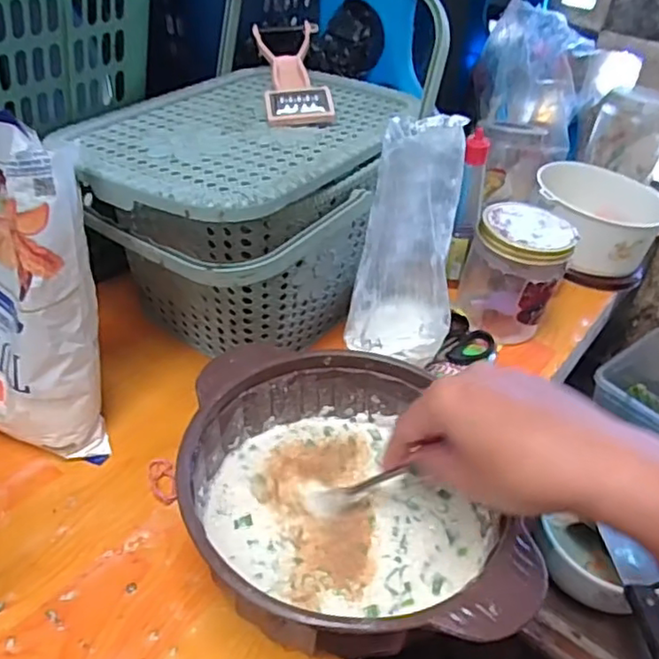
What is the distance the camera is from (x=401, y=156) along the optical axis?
452 millimetres

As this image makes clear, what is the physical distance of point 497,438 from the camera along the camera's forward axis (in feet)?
1.026

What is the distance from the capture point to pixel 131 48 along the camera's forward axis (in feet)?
1.772

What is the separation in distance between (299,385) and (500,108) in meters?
0.603

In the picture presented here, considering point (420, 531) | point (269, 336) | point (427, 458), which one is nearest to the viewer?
point (427, 458)

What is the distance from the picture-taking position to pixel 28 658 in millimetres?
359

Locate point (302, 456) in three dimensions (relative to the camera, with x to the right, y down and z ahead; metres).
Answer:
(-0.020, 0.096, 0.465)

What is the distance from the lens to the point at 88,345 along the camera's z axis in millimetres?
445

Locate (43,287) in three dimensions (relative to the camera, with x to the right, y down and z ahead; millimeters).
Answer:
(-182, -27, 393)

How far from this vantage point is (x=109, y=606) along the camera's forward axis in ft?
1.259

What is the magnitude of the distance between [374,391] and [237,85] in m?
0.353

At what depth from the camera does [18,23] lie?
0.436 metres

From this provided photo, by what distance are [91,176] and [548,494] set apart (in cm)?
35.7

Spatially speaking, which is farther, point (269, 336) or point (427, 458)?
point (269, 336)

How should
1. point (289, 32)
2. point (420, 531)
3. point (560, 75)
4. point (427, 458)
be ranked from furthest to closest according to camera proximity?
point (560, 75)
point (289, 32)
point (420, 531)
point (427, 458)

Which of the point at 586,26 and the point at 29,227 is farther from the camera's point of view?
the point at 586,26

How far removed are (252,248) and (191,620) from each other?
25.6cm

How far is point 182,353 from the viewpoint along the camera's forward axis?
0.588m

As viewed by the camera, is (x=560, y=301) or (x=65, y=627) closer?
(x=65, y=627)

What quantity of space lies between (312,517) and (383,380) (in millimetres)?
116

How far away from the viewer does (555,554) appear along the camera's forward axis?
0.623 meters

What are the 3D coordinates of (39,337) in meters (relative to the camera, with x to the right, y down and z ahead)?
(-0.193, 0.005, 0.411)

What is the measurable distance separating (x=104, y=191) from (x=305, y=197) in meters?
0.142
